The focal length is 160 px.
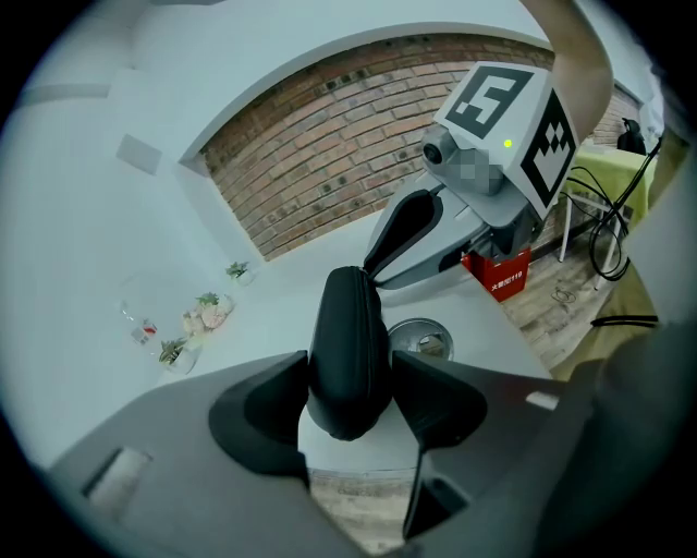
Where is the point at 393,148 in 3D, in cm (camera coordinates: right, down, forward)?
(17.9, -52.9, 57.9)

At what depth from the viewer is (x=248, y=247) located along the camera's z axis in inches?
30.60

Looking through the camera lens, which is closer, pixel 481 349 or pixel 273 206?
pixel 481 349

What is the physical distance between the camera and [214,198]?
62.6 cm

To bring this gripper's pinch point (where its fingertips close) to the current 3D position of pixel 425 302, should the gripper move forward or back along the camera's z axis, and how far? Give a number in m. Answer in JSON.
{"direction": "forward", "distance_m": 0.060}

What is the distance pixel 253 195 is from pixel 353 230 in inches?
22.72

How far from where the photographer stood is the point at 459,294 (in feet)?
0.51

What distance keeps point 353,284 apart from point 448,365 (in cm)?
9.1

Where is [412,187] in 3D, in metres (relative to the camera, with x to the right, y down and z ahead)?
(0.058, -0.083, 0.141)

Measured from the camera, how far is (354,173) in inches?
25.22

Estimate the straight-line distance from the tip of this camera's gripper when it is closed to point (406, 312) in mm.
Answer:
82

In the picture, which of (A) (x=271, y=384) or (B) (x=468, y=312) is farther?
(B) (x=468, y=312)

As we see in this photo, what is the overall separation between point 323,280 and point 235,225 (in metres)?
0.73

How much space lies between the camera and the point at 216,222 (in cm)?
62.1

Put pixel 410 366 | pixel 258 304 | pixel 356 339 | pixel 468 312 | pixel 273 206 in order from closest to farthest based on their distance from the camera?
pixel 410 366 → pixel 356 339 → pixel 468 312 → pixel 258 304 → pixel 273 206

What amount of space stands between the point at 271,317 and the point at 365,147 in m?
0.71

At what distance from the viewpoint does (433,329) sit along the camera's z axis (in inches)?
5.48

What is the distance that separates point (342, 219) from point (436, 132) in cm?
68.5

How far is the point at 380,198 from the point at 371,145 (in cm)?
23.3

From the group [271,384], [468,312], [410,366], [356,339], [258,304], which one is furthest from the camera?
[258,304]

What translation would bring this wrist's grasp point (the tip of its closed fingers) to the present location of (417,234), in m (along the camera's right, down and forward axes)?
(0.044, -0.085, 0.011)

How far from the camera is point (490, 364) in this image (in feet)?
0.31

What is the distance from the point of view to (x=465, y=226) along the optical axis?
0.09 metres

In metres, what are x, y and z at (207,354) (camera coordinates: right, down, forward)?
(-0.311, 0.173, 0.268)

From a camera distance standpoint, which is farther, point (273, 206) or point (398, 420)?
point (273, 206)

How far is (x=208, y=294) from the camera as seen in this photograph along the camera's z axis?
40.1 centimetres

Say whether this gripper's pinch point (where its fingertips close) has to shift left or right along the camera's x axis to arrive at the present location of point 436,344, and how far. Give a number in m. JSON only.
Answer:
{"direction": "right", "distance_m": 0.067}
